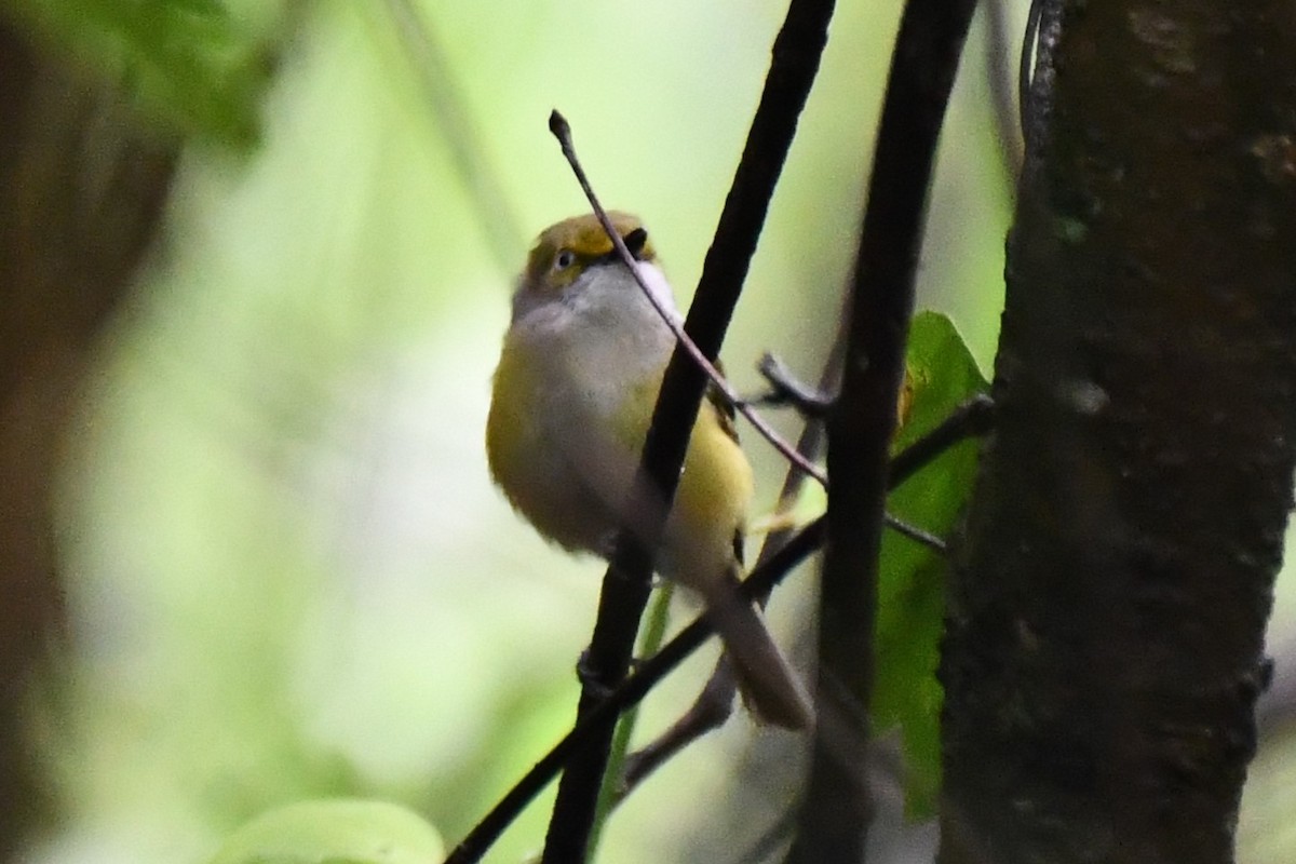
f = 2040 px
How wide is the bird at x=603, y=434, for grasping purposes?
2.0 inches
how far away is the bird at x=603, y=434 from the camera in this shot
16.4 inches
